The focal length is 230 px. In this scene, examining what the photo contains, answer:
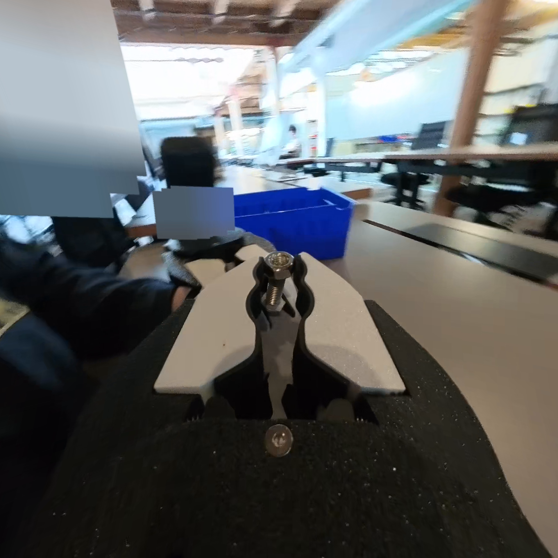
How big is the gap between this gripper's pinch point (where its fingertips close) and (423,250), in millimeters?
402

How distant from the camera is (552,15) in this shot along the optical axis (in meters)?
2.549

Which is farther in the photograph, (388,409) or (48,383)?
(48,383)

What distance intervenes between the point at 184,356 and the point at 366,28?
6469 millimetres

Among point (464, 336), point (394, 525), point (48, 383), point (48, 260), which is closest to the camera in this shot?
point (394, 525)

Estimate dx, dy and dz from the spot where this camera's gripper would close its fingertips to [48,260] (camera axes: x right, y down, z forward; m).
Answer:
(-0.283, -0.012, 0.145)

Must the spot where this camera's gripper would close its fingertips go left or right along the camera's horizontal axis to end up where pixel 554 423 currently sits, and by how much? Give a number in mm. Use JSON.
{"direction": "right", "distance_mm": 202}

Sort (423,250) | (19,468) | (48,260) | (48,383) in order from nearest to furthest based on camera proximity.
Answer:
(19,468)
(48,383)
(48,260)
(423,250)

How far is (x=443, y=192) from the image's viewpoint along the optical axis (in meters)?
2.516

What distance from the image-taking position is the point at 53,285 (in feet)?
0.893

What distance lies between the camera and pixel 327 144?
15.119ft

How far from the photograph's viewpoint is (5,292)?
238 millimetres

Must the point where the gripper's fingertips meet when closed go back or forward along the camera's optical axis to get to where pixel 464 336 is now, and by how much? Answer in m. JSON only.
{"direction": "forward", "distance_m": 0.106}

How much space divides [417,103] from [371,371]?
5.351m

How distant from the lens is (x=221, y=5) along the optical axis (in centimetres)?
399.9

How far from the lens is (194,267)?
189 millimetres

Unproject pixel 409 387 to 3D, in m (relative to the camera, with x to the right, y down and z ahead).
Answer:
(0.034, 0.029, 0.062)

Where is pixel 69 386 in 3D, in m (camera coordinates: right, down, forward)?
(-0.172, 0.088, 0.191)

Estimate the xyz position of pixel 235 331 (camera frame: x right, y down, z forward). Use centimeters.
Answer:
(-1.5, 1.8, 7.9)

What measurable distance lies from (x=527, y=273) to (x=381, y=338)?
0.423m

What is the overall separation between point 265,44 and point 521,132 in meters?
5.461

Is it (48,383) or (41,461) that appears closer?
(41,461)

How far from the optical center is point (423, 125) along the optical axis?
9.391 feet

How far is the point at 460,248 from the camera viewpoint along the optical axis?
1.413 feet

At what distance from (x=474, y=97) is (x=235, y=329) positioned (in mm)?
3118

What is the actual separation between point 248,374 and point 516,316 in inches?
13.49

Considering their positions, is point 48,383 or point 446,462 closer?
point 446,462
